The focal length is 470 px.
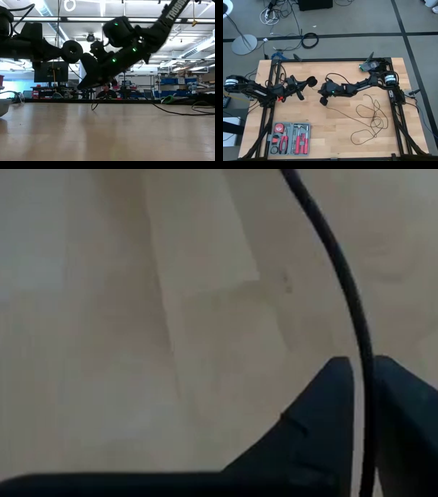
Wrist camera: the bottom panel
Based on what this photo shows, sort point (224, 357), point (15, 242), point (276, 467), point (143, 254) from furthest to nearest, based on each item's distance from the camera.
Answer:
point (15, 242)
point (143, 254)
point (224, 357)
point (276, 467)

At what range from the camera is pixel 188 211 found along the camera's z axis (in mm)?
243

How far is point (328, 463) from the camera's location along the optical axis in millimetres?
60

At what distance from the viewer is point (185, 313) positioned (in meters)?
0.204

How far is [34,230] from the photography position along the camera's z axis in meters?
0.264

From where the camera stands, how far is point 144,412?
182 millimetres

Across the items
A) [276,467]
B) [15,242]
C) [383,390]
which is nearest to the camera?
[276,467]

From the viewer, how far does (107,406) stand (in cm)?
18.8

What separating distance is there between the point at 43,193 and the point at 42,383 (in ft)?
0.429

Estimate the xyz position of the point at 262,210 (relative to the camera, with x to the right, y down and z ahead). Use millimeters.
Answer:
(22, -61, 230)

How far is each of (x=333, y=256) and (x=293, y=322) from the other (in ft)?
0.122

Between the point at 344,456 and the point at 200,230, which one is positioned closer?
the point at 344,456

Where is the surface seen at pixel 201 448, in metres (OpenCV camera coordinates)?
(-0.005, 0.039, 0.168)

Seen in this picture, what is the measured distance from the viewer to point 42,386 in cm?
20.2

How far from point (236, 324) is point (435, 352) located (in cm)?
7.9

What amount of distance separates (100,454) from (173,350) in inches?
1.77

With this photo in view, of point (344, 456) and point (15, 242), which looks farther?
point (15, 242)

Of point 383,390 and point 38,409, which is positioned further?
point 38,409

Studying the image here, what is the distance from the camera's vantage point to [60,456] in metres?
0.181

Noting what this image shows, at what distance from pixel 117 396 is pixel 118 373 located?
0.010m

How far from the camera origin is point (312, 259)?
20.3 cm

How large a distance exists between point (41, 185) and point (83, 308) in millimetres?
108

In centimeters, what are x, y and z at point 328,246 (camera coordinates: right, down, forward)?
(4.8, -3.8, 19.9)
